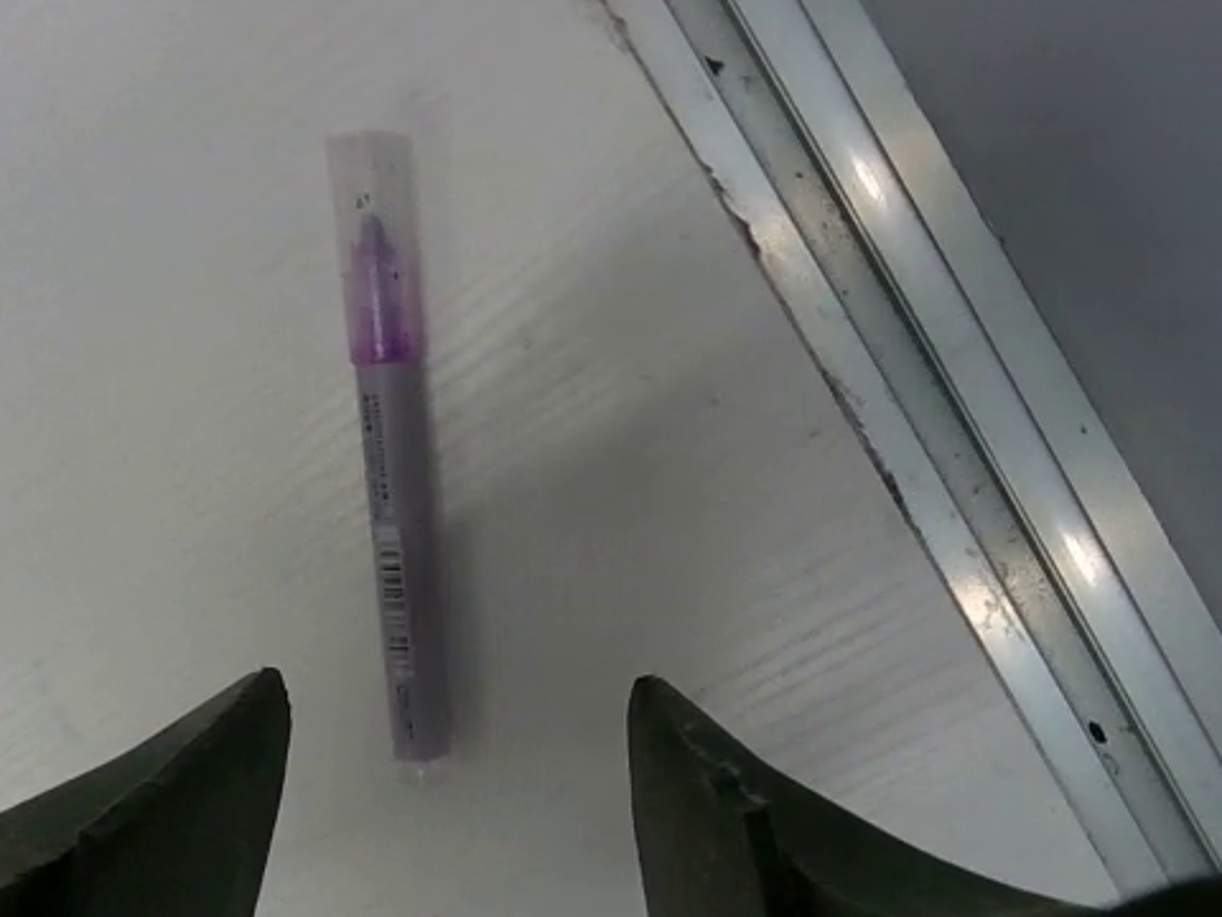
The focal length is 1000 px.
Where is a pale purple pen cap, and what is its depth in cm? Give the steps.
Pixel: (370, 161)
Endpoints: (366, 134), (386, 362)
Apparent size = sqrt((386 - 366)^2 + (362 - 134)^2) = 229 px
True size ≈ 4.0 cm
Distance = focal length * true size / apparent size = 1000 * 4.0 / 229 = 17.5 cm
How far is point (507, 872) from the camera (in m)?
0.206
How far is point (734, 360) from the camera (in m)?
0.176
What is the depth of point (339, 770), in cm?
20.5
